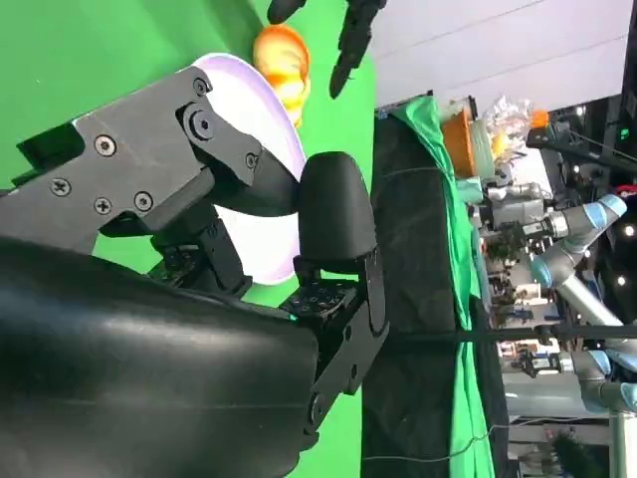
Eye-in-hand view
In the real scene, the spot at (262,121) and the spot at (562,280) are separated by 91.9 cm, point to point.
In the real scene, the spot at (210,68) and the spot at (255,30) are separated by 12.1 cm, point to point.
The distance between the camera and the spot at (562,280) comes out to 96.6 cm.
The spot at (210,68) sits 31.1 cm from the camera.
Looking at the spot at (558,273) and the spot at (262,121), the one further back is the spot at (558,273).
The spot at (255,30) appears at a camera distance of 40.1 cm.
